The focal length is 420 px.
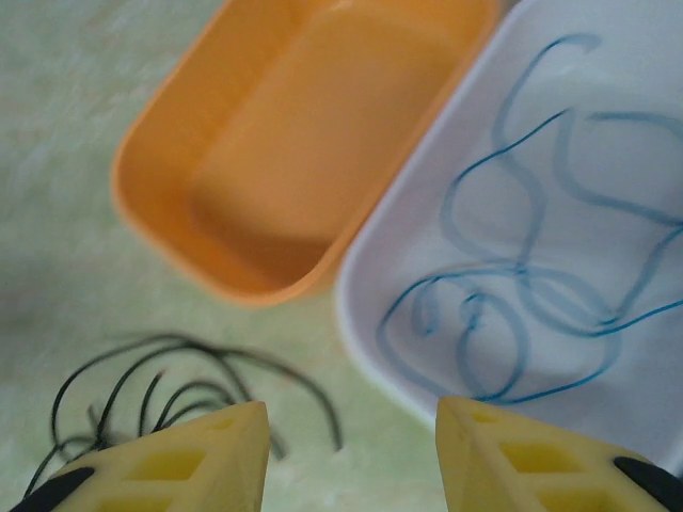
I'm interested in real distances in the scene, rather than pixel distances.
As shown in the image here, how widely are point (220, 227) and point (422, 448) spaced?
0.647 feet

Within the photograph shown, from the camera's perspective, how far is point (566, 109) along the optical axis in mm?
262

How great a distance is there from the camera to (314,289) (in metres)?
0.231

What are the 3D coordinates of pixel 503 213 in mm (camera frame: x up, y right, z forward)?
(27, 99, 258)

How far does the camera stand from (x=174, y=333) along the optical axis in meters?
0.293

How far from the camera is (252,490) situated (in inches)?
3.18

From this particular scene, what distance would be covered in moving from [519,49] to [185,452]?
0.863ft

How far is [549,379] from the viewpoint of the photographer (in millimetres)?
231

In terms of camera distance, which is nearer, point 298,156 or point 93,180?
point 298,156

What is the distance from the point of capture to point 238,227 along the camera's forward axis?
0.971 feet

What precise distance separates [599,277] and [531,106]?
11.6 centimetres

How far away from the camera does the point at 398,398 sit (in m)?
0.189

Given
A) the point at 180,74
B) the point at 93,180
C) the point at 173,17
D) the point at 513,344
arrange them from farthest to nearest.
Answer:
1. the point at 173,17
2. the point at 93,180
3. the point at 180,74
4. the point at 513,344

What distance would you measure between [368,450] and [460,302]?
0.342 feet

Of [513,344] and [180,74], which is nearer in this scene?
[513,344]

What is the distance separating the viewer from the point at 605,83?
0.844 ft

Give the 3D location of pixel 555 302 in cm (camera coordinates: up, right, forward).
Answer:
(-2.6, 12.3, 24.0)

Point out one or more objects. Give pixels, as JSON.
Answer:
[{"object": "blue cable", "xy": [520, 280]}]
